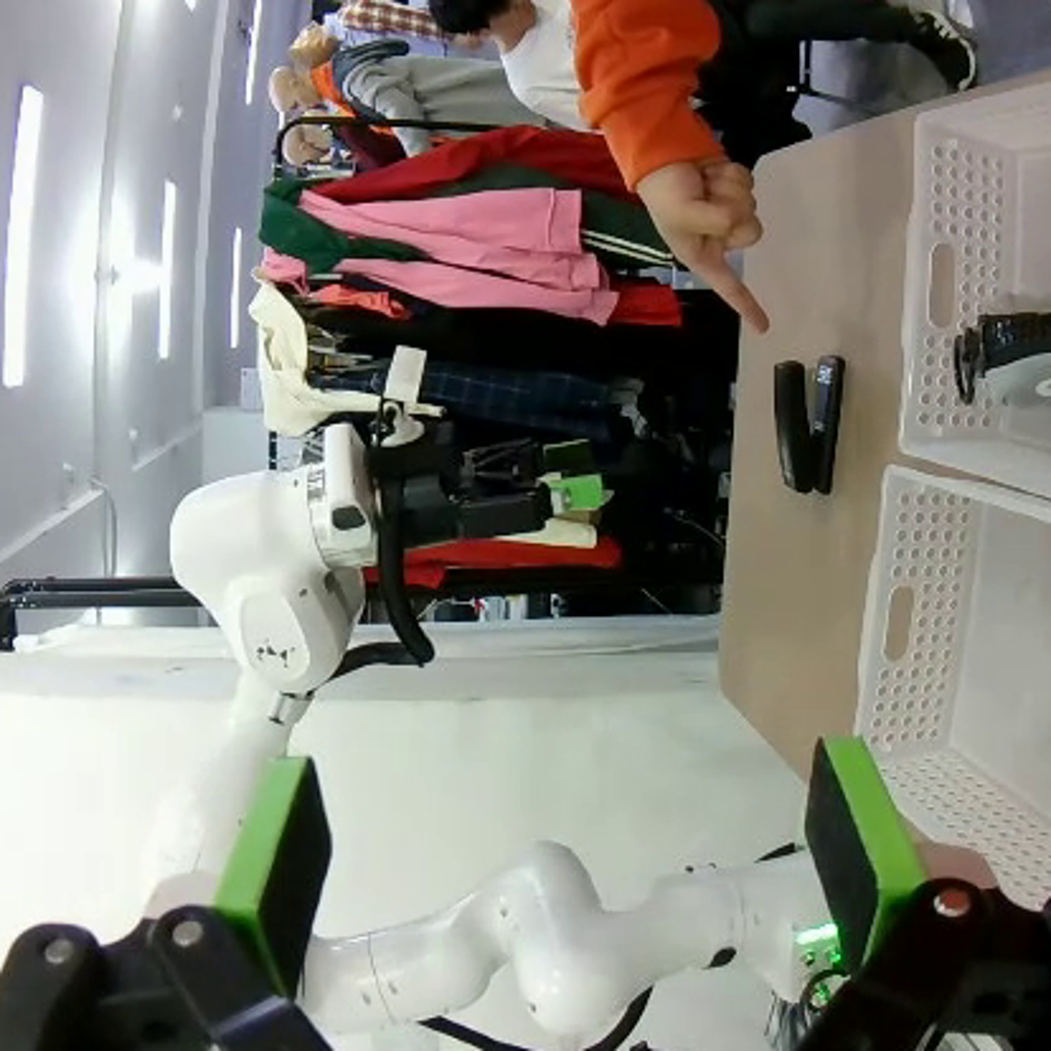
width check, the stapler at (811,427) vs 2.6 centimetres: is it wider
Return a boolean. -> true
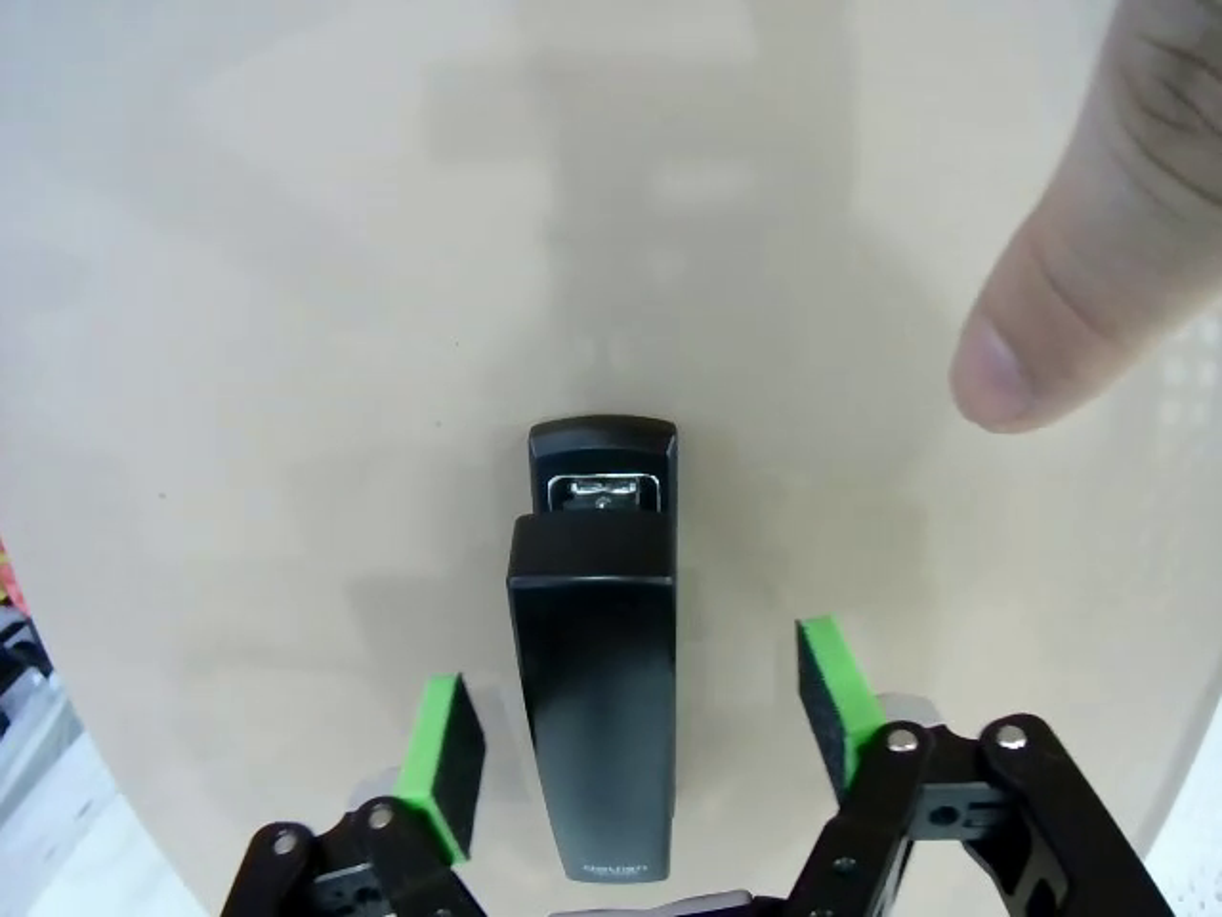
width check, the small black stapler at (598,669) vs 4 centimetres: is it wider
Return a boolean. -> false
